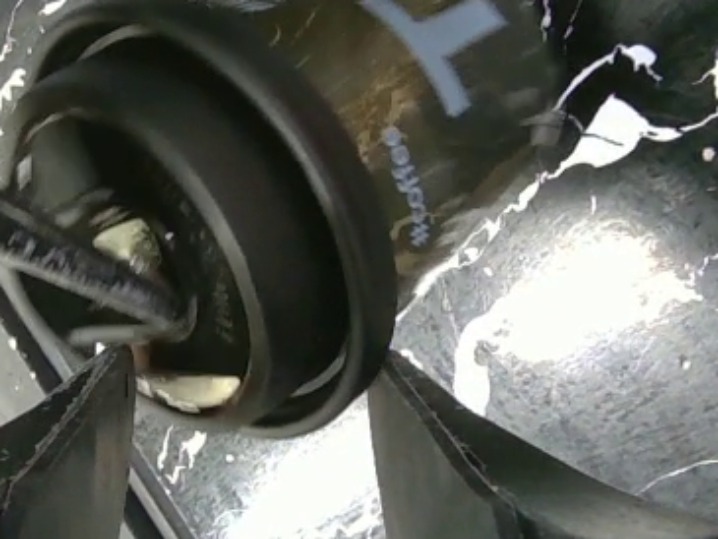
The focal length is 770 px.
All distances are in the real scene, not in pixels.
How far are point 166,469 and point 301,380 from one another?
0.792 feet

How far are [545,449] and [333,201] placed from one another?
15.0 centimetres

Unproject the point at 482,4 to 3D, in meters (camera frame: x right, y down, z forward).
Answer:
(0.025, -0.054, 0.160)

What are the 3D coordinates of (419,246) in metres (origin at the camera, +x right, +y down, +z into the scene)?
(0.011, -0.004, 0.142)

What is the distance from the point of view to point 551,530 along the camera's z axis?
0.215 ft

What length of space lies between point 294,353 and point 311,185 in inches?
1.07

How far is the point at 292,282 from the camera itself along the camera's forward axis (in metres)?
0.12

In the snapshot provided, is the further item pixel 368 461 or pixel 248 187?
pixel 368 461

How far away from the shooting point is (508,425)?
0.798ft

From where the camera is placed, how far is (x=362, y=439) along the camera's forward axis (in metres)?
0.28

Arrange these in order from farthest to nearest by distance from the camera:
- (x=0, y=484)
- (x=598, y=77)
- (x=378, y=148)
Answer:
(x=598, y=77) → (x=378, y=148) → (x=0, y=484)

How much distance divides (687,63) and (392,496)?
0.13 m

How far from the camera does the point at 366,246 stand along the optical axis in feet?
0.40

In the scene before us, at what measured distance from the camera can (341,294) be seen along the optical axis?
12.7cm

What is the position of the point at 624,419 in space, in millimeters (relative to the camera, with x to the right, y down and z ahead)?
(72, 41, 223)

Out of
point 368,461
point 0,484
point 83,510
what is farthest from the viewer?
point 368,461

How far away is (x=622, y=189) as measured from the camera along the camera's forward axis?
0.21 meters

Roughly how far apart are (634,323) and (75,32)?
0.519 ft

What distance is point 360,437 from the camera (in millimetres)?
277

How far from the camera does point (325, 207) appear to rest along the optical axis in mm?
118

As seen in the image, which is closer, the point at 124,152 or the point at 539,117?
the point at 124,152

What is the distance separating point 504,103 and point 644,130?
0.06 meters

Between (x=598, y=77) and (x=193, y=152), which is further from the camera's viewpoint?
(x=598, y=77)
